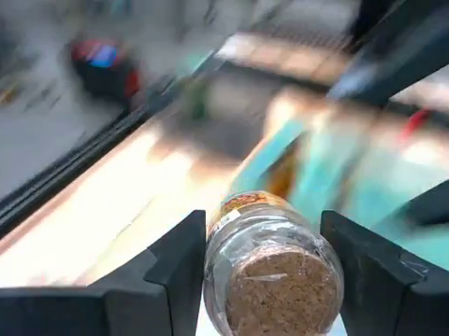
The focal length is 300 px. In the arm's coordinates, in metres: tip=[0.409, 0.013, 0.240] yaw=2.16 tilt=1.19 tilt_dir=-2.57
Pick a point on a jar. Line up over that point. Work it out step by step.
Jar: at (274, 276)
Going straight down, the gripper lands at: (266, 223)
Gap right in the image ≈ -0.002 m
Gap up in the image ≈ -0.031 m
Image right, in the arm's axes = (cos(yaw), sin(yaw)) = (cos(2.16), sin(2.16)) = (-0.556, 0.831)
Image up, in the arm's axes = (-sin(yaw), cos(yaw)) = (-0.831, -0.556)
Move = gap right * image right + gap up * image up = -0.002 * (-0.556, 0.831) + (-0.031) * (-0.831, -0.556) = (0.027, 0.016) m
Goal = tip + move = (0.409, 0.013) + (0.027, 0.016) = (0.436, 0.029) m
Distance to move = sqrt(0.027^2 + 0.016^2) = 0.031 m
Lined up to begin with (within 0.02 m)? 0.031 >= 0.02, so no
